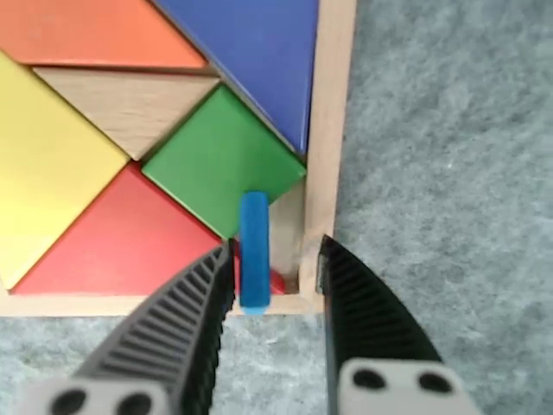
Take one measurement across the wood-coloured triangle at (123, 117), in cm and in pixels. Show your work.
Physical size ≈ 2.1 cm
Edges: (122, 149), (126, 72)
Apparent size = sqrt((126 - 122)^2 + (149 - 72)^2) = 77 px
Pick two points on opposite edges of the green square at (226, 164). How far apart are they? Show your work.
Physical size ≈ 3.5 cm
Edges: (185, 207), (264, 127)
Apparent size = sqrt((264 - 185)^2 + (207 - 127)^2) = 112 px
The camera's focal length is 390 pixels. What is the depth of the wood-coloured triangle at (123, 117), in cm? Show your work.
Depth = focal length * physical size / apparent size = 390 * 2.1 / 77 = 10.6 cm
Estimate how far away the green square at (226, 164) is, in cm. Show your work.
Depth = focal length * physical size / apparent size = 390 * 3.5 / 112 = 12.2 cm
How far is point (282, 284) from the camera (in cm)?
14.2
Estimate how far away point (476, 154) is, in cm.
12.6
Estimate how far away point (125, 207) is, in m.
0.120
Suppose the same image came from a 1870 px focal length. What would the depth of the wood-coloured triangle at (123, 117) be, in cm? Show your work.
Depth = focal length * physical size / apparent size = 1870 * 2.1 / 77 = 51.0 cm
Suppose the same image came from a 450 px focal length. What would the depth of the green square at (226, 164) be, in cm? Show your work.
Depth = focal length * physical size / apparent size = 450 * 3.5 / 112 = 14.1 cm
